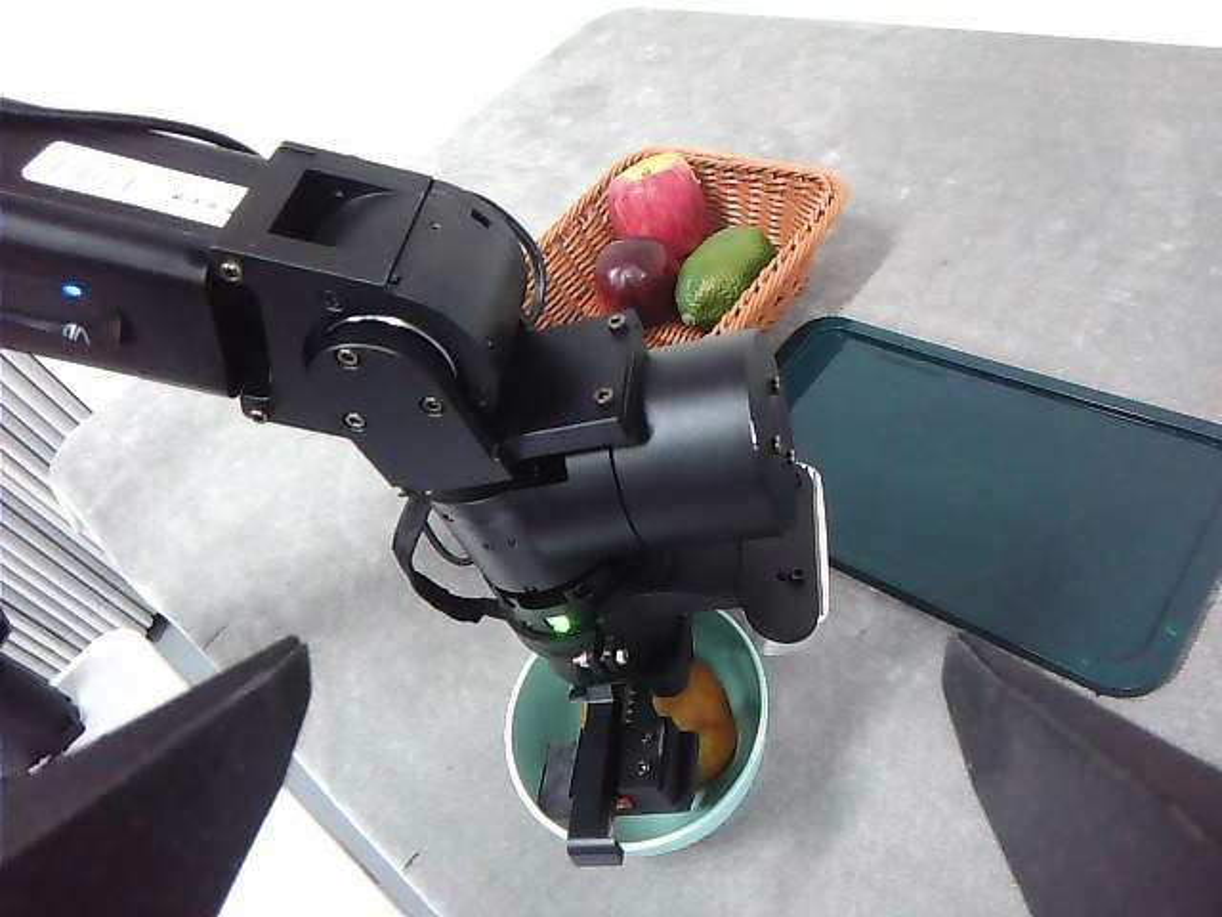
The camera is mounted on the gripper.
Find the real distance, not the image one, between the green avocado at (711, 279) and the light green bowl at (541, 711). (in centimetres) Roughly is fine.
29

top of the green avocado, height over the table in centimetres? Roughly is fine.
6

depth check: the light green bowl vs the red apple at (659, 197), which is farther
red apple

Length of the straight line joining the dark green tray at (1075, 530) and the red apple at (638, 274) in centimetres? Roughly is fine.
30

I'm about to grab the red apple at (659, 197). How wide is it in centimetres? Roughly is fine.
6

